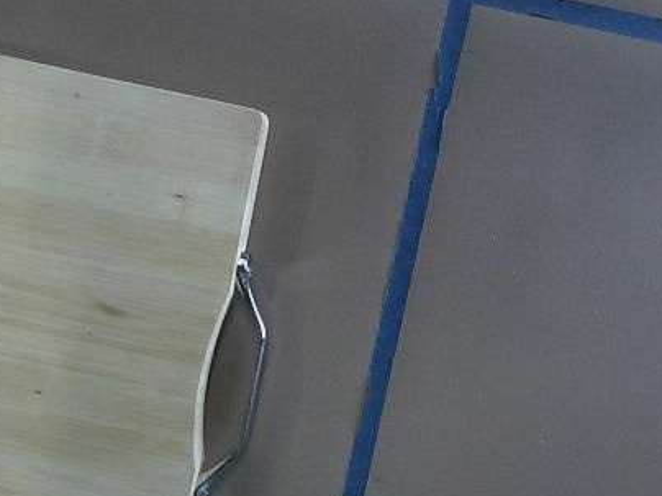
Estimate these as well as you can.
> How far would I have to move to get from the point at (556, 342) to the point at (271, 478) in a straight line? Use centimeters.
14.8
> How far would I have to move to get from the metal handle at pixel (254, 392) to the point at (192, 74) in a straight line? Use centimeters.
14.9
> How far would I have to move to get from the point at (615, 392) to the point at (228, 421) in a straight line? Use centimeters.
18.1
> How far would I have to move to get from the point at (51, 429) to the point at (346, 9) in a straight line? Use centimeters.
23.3
> i need the depth for the metal handle at pixel (254, 392)
Use centimeters.
35.6
